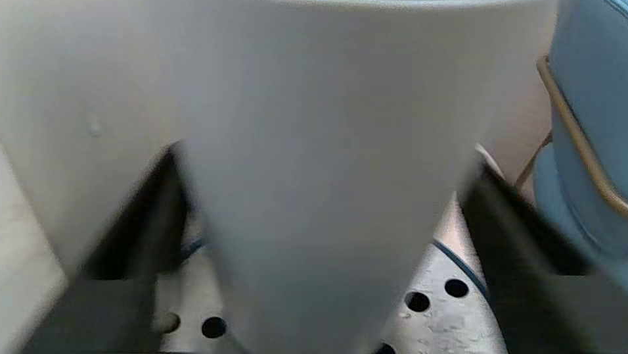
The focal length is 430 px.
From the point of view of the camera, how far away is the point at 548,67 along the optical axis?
0.80 metres

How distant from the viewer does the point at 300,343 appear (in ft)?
0.39

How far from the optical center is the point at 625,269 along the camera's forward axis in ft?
2.15

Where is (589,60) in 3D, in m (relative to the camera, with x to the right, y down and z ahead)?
(0.378, -0.160, 0.607)

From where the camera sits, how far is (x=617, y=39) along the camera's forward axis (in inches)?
20.51

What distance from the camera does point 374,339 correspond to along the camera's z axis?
0.13m

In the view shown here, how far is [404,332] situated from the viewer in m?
0.15

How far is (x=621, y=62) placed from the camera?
0.52 metres

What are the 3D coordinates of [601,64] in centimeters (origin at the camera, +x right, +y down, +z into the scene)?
(37.1, -14.5, 57.1)

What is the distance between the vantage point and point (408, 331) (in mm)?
149

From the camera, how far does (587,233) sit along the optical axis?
2.365 feet

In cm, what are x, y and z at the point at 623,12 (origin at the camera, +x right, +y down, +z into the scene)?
(34.7, -18.5, 49.7)

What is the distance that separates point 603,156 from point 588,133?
0.05 metres
